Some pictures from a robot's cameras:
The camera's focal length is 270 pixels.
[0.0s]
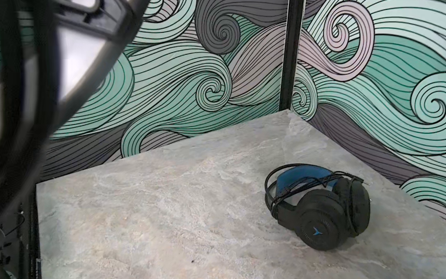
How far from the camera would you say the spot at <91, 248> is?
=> 0.506 m.
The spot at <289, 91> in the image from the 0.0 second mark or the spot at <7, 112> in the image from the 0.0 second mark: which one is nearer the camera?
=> The spot at <7, 112> in the image from the 0.0 second mark.
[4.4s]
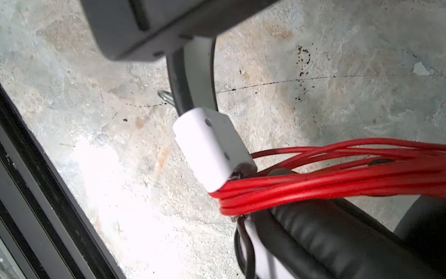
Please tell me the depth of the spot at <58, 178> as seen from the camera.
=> 0.315 m.
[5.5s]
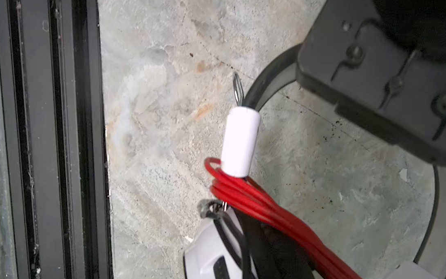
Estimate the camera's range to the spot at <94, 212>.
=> 0.296 m.
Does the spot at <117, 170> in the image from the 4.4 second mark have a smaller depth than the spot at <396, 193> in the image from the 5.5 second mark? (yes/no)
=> Yes.
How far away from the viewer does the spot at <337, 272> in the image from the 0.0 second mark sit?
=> 0.439 m.
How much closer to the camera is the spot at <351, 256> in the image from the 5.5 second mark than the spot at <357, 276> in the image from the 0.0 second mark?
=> 0.062 m.
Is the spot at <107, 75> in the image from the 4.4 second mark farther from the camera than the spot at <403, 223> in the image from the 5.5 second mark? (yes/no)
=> No.
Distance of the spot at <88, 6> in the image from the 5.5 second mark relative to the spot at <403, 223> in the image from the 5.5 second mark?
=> 0.476 m.
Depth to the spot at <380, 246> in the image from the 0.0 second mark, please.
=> 0.474 m.
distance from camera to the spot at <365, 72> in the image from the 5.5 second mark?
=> 0.089 m.
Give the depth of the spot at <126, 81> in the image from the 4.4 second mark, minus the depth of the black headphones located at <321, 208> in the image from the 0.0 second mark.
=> -0.120 m.
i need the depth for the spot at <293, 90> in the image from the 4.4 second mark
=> 0.308 m.
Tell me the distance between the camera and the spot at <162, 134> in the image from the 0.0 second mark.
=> 0.812 m.
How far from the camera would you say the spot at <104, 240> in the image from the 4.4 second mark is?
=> 0.299 m.
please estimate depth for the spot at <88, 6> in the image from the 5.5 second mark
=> 0.289 m.
